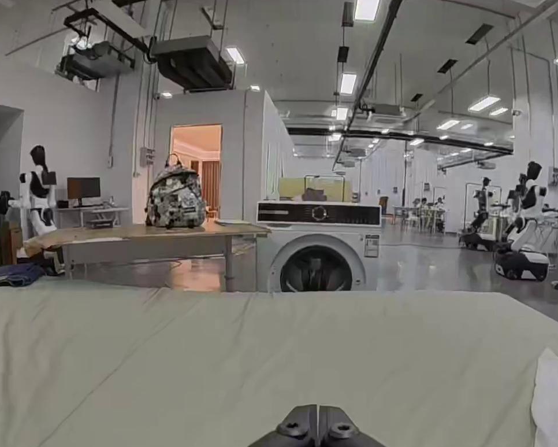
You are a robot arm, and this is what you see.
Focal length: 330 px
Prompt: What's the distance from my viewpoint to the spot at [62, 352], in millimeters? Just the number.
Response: 542

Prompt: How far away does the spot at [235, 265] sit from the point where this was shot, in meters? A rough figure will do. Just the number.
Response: 1.65

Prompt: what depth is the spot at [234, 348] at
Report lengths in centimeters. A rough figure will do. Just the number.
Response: 61

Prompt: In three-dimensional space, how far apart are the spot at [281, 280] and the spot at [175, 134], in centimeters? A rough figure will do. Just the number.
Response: 625

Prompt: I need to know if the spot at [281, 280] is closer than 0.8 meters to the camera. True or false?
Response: False

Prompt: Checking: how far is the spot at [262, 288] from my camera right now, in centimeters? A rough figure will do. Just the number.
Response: 158

